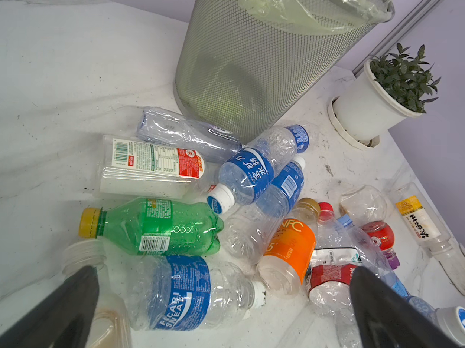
**Question:** If the arm must stay on the far side of the green bottle near [149, 226] from the Pocari Sweat bottle near [246, 174], which side of the green bottle near [149, 226] should it be on, right or left? Answer in JSON.
**Answer:** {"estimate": "left"}

**Question:** If a pointer landed on the green bottle near [149, 226] when it was meant for the Pocari Sweat bottle near [246, 174], which direction would correct it, right or left? Answer in JSON.
**Answer:** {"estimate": "right"}

